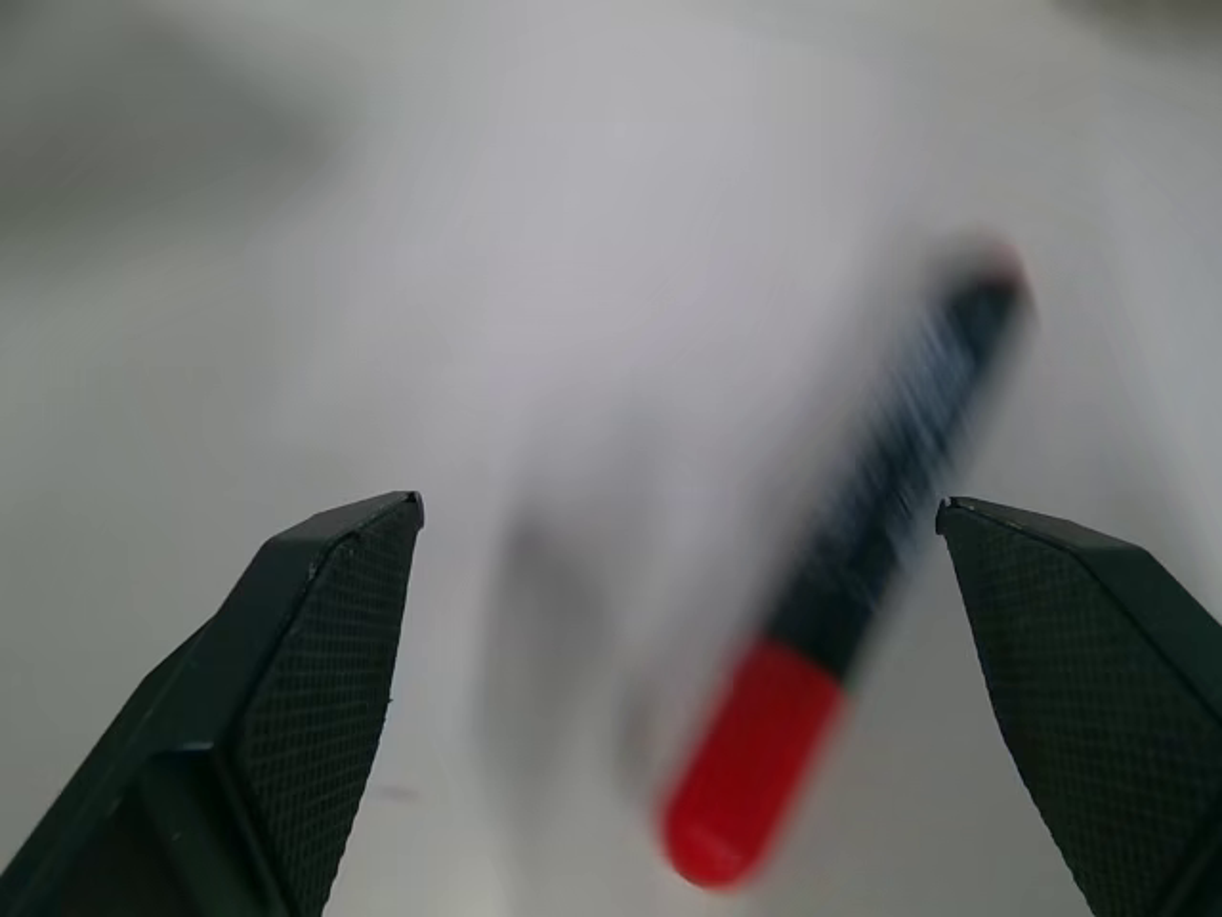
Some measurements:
Before I pick it up, is the marker at <850, 585> wider than 1.3 inches?
Options: Yes | No
No
